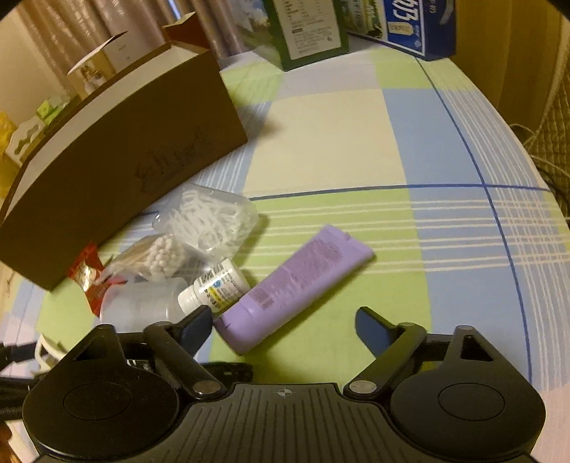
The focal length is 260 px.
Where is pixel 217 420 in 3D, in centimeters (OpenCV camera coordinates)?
(-1.4, 3.6, 4.6)

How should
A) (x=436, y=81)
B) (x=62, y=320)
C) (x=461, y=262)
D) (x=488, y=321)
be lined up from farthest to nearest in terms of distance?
(x=436, y=81)
(x=62, y=320)
(x=461, y=262)
(x=488, y=321)

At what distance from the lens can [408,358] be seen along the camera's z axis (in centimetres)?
7.1

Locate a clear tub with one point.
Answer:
(210,217)

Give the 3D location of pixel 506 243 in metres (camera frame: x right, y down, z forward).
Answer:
(0.173, -0.003, 0.155)

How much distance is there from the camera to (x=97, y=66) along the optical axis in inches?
14.43

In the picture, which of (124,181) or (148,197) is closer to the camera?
(124,181)

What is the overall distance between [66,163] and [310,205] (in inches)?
9.36

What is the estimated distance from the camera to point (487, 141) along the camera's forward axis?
0.672 ft

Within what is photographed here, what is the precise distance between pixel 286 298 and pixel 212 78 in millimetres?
209

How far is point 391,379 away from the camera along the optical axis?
2.43 inches

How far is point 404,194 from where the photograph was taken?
20.1 cm

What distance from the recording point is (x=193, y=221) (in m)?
0.212

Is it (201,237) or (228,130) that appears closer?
(201,237)

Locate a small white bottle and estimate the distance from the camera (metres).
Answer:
(217, 285), 0.173 metres

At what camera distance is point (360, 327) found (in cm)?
12.5

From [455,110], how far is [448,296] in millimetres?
232

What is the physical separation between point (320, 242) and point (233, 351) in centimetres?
9.3

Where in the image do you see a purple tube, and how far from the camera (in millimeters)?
(292, 288), 163 millimeters

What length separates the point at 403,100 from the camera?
26.5 cm
